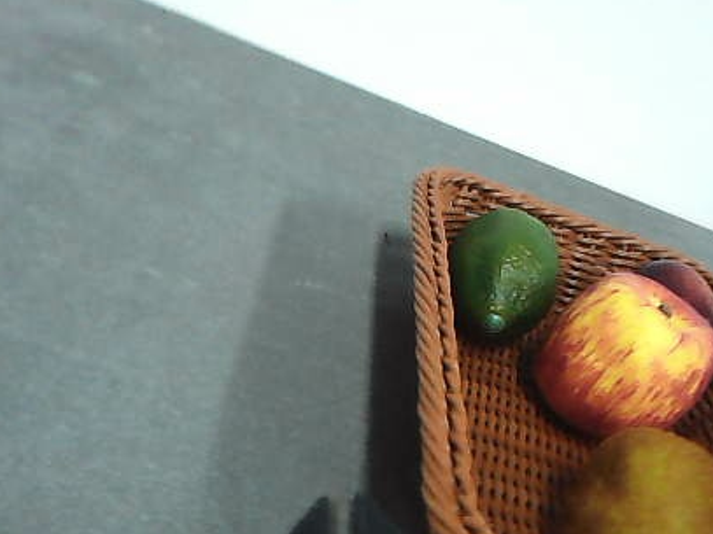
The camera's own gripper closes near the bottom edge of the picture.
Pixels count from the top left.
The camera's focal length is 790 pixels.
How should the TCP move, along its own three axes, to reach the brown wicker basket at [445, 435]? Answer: right by 30 mm, down by 46 mm, forward by 113 mm
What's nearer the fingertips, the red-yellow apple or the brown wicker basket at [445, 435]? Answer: brown wicker basket
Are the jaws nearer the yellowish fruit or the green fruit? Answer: yellowish fruit
